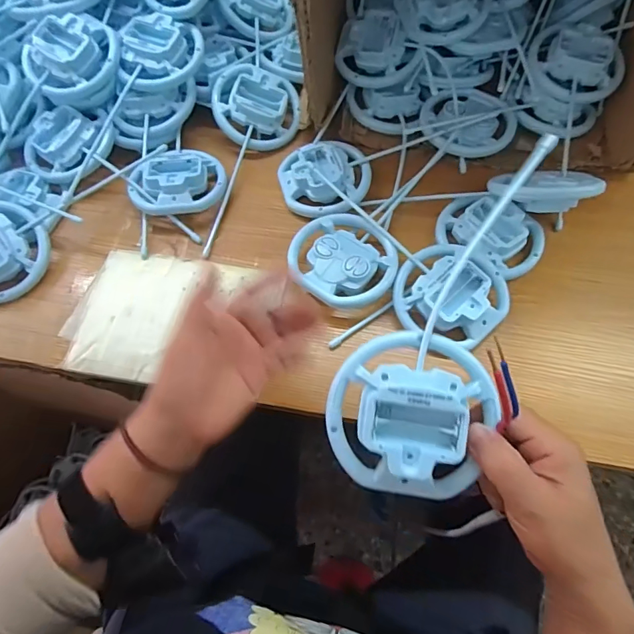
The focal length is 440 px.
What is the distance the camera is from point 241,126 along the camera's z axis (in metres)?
0.526

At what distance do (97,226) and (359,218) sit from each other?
30.1 cm

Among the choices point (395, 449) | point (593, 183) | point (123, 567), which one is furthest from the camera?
point (593, 183)

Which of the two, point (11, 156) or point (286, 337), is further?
point (11, 156)

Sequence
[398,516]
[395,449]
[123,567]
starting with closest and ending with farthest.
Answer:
1. [395,449]
2. [123,567]
3. [398,516]

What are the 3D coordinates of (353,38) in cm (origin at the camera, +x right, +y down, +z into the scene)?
(4.2, -31.7, 49.8)

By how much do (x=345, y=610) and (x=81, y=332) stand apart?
13.93 inches

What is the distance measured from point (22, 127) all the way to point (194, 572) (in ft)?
1.705

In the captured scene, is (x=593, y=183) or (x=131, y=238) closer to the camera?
(x=593, y=183)

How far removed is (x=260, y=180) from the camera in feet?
1.730

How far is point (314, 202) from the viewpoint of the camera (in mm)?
487

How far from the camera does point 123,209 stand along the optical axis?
0.506 meters

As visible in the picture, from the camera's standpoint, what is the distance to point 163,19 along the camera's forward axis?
48.8cm

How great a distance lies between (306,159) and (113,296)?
0.825ft

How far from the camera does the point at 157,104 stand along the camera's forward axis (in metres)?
0.503

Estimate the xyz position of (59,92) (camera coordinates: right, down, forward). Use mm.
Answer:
(-287, -250, 487)

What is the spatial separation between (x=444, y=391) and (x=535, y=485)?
0.231 ft

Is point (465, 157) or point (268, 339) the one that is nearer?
point (268, 339)

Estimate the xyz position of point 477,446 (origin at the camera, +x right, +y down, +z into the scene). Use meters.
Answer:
(0.095, 0.077, 0.260)

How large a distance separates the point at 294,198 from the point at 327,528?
854 mm

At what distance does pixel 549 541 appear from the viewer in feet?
0.792

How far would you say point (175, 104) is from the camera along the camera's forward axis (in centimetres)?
50.8

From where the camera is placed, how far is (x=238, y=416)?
0.331m
